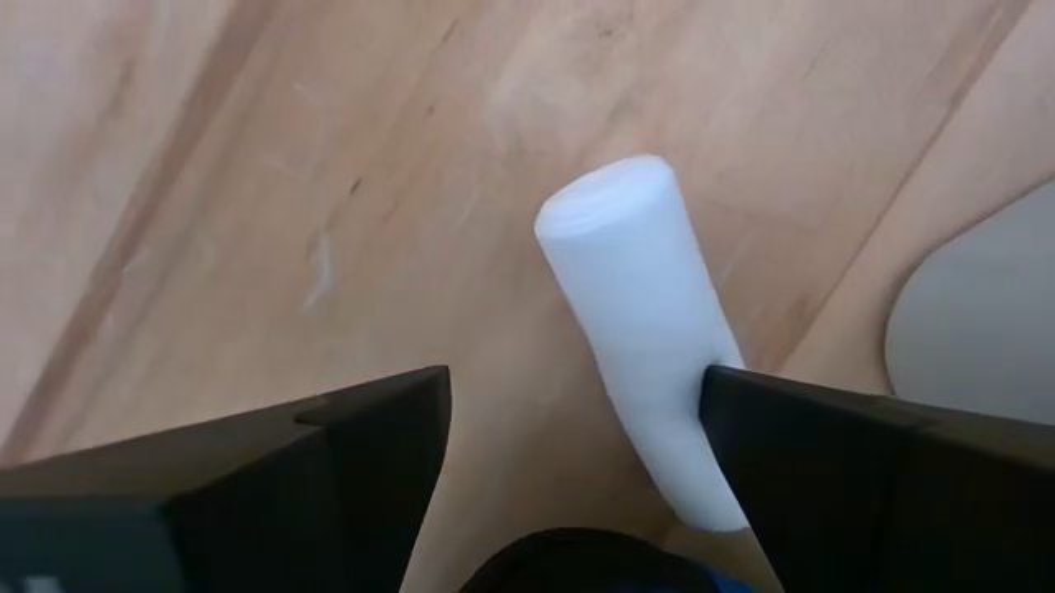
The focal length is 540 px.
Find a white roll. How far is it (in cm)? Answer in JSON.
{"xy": [614, 229], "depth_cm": 9.2}
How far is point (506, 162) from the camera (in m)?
0.107
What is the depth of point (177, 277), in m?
0.101
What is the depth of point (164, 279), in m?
0.100
